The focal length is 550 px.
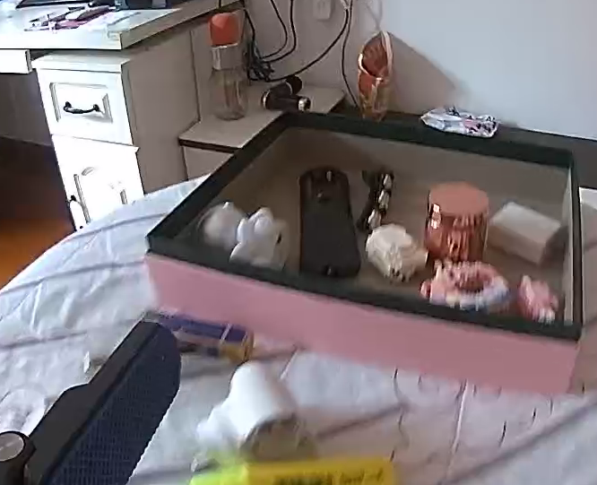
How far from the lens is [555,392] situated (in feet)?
0.968

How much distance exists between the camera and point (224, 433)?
267 mm

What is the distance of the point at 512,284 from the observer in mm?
379

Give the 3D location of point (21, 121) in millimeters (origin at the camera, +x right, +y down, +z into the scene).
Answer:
(-1231, -477, 2166)

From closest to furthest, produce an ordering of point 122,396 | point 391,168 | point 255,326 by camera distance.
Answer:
point 122,396 < point 255,326 < point 391,168

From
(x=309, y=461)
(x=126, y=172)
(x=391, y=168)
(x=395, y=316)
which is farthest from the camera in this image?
(x=126, y=172)

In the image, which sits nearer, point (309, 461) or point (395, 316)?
point (309, 461)

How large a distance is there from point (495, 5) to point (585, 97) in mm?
335

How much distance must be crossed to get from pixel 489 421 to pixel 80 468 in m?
0.264

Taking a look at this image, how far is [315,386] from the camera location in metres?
0.328

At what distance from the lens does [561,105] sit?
4.178 feet

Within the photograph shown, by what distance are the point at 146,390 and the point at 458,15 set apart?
1370mm

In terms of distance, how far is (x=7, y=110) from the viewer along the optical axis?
85.76 inches

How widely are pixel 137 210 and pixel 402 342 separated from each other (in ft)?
0.953

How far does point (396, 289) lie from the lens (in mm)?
389

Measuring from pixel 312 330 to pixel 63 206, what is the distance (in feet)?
5.903

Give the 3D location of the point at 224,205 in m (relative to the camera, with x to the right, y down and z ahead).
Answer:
(-0.055, -0.026, 0.407)

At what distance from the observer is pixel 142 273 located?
422mm

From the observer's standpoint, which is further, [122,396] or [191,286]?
[191,286]

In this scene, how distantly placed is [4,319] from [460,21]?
1248 millimetres

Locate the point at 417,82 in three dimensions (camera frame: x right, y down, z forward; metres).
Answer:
(0.311, -0.423, 1.402)

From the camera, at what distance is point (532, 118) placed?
132.5 cm

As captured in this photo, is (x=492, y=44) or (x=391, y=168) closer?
(x=391, y=168)
